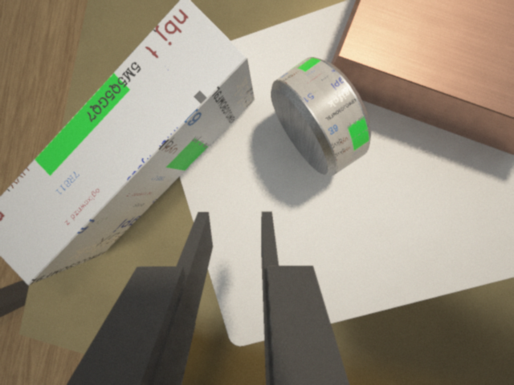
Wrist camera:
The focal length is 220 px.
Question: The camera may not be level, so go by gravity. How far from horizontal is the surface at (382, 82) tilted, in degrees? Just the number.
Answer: 90

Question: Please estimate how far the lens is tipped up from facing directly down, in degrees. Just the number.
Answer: 4

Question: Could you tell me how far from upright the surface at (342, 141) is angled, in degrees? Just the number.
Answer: 56

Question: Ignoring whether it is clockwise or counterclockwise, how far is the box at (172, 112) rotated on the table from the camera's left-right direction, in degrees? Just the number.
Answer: 44

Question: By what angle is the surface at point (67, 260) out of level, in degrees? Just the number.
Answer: 90

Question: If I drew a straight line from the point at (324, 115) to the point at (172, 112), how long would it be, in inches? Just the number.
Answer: 3.9

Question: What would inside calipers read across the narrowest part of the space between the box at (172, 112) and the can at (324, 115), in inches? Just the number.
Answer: 0.7

